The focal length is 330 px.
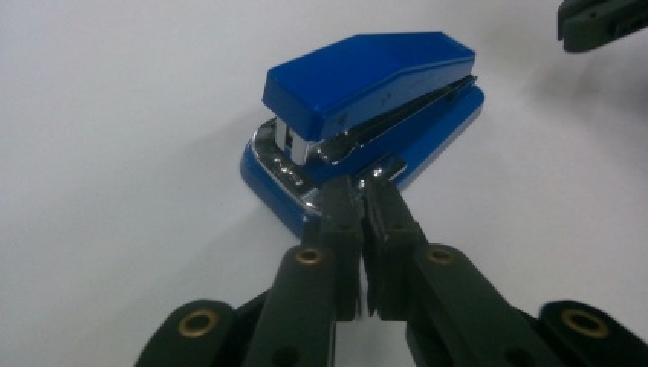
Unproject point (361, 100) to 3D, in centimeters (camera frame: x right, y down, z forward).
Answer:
(1.1, -2.5, 10.1)

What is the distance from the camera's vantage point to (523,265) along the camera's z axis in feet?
0.446

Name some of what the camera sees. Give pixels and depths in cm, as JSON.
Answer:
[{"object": "stapler", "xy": [367, 98], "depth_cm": 10.3}]

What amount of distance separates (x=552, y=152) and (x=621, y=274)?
0.068m

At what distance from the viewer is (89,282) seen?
10.8 centimetres

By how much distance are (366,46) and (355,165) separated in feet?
0.134

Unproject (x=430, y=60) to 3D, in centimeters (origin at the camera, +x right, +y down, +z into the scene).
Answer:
(4.1, -4.7, 12.7)

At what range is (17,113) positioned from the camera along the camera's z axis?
143mm

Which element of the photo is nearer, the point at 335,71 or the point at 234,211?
the point at 335,71

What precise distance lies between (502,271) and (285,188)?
0.093 m

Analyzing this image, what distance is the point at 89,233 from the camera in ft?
0.386

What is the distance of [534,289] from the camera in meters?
0.130

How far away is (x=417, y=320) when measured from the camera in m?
0.070

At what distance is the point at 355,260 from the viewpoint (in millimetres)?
75

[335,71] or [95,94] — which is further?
[95,94]

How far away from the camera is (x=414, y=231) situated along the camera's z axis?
0.248ft

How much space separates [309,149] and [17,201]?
0.109 meters

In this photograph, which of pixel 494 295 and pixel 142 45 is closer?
pixel 494 295
